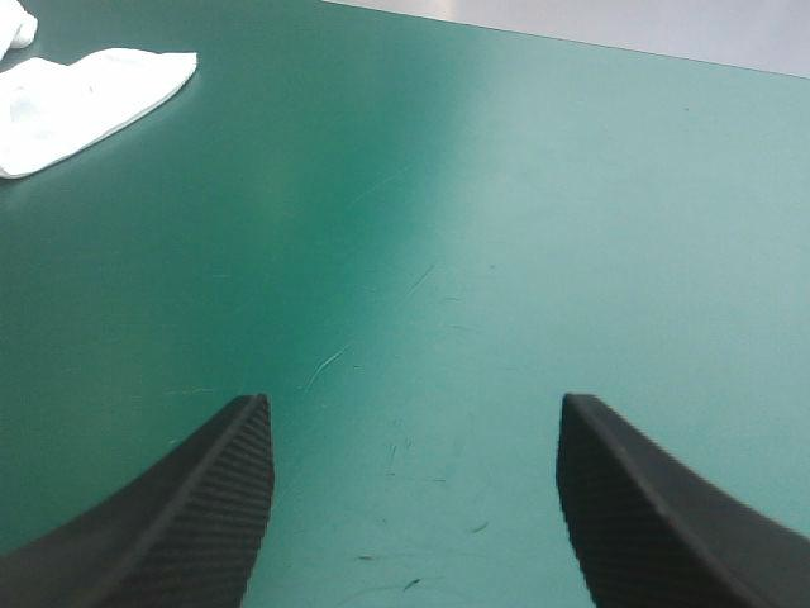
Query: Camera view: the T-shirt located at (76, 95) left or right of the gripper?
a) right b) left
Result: b)
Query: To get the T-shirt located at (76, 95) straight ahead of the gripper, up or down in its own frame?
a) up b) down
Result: a)
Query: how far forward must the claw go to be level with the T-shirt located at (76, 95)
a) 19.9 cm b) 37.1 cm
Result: b)
